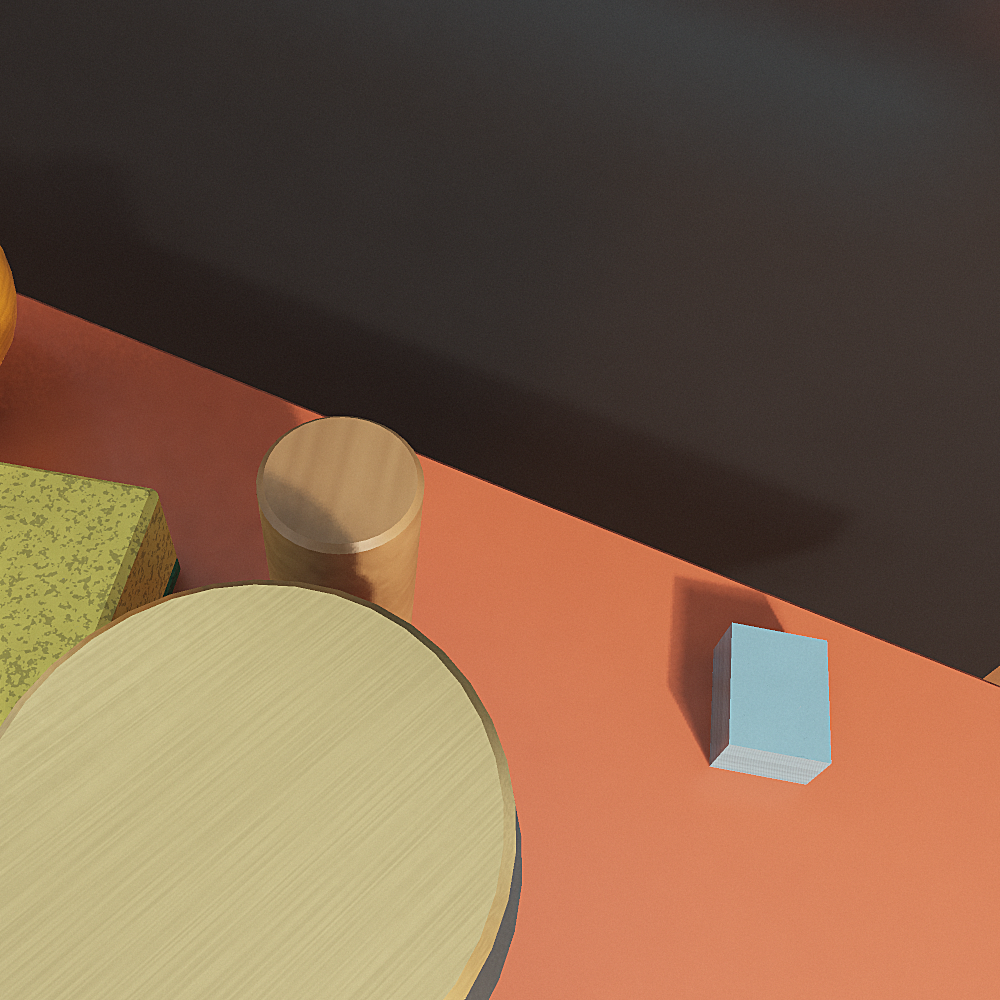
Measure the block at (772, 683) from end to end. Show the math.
Real size ≈ 3.9 cm
Opposite edges: (769, 777), (774, 631)
Size in the image = √((774 - 769)² + (777 - 631)²) = 146 px
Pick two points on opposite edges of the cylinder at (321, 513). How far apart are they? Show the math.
Real size ≈ 3.2 cm
Opposite edges: (259, 508), (420, 523)
Size in the image = √((420 - 259)² + (523 - 508)²) = 162 px
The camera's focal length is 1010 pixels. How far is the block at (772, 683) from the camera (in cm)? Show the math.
Distance = focal length × real size / size in the image = 1010 × 3.9 / 146 = 27.0 cm
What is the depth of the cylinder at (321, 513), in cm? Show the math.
Distance = focal length × real size / size in the image = 1010 × 3.2 / 162 = 20.0 cm
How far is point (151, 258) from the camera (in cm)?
59.5
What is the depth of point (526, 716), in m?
0.275
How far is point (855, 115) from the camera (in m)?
0.369
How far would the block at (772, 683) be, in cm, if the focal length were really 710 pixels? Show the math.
Distance = focal length × real size / size in the image = 710 × 3.9 / 146 = 19.0 cm
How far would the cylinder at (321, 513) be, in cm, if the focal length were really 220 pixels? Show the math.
Distance = focal length × real size / size in the image = 220 × 3.2 / 162 = 4.3 cm
